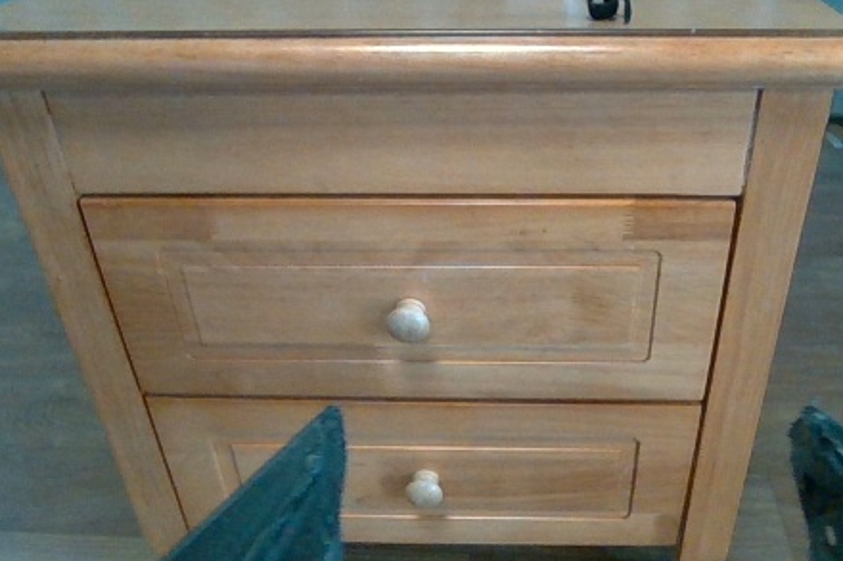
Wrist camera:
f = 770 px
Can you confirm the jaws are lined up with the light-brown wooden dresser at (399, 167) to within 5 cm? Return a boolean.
false

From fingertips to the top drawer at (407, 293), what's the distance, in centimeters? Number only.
36.8

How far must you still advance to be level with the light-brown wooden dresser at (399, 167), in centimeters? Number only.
31.4

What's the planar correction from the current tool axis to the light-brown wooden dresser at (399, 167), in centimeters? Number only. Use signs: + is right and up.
(-6.1, -10.0)

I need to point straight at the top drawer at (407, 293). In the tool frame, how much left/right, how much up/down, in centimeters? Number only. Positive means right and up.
(-6.1, -18.3)

